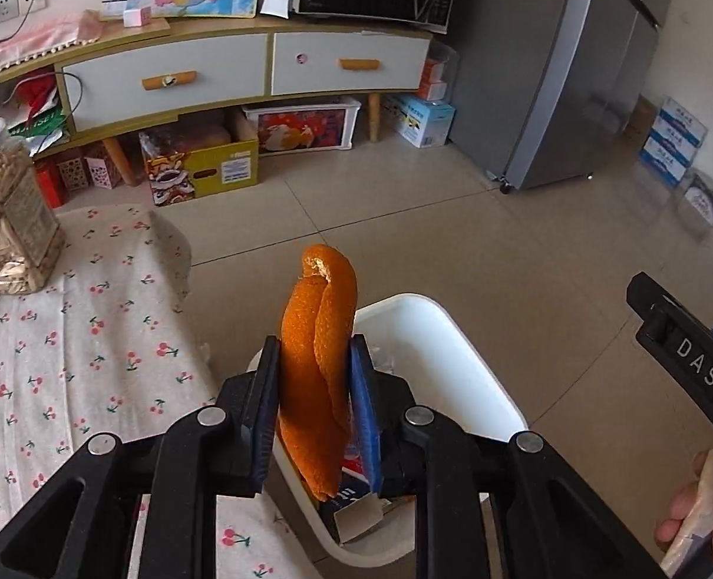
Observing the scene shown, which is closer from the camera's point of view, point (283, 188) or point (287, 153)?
point (283, 188)

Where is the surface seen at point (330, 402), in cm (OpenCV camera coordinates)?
(-0.7, 3.5, 10.9)

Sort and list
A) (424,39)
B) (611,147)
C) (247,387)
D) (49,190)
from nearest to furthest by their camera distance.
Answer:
(247,387), (49,190), (424,39), (611,147)

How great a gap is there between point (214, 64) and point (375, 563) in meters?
0.90

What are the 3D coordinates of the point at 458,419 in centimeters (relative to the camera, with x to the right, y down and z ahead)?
(12.6, 15.7, 40.9)

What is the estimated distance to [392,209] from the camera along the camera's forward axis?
926mm

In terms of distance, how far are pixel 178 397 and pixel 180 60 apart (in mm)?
725

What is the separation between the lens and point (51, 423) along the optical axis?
0.608 feet

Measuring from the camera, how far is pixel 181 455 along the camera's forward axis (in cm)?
6.1

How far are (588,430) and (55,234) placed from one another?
93.5cm

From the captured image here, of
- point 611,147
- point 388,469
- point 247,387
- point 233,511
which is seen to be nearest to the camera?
point 388,469

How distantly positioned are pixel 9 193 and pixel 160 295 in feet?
0.55

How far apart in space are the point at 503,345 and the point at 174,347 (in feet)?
2.13

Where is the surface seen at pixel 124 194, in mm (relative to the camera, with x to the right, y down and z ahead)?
(-596, -239, 778)

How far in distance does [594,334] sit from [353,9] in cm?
98.5

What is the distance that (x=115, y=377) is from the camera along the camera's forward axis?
0.741ft

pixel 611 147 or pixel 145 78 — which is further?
pixel 611 147

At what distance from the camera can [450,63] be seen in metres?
1.01

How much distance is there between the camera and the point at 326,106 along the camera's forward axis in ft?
3.06

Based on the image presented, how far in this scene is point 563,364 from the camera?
71.1 cm

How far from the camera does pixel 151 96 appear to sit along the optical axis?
62.9 cm

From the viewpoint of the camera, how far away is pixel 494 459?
73 millimetres

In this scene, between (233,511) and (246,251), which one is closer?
(233,511)
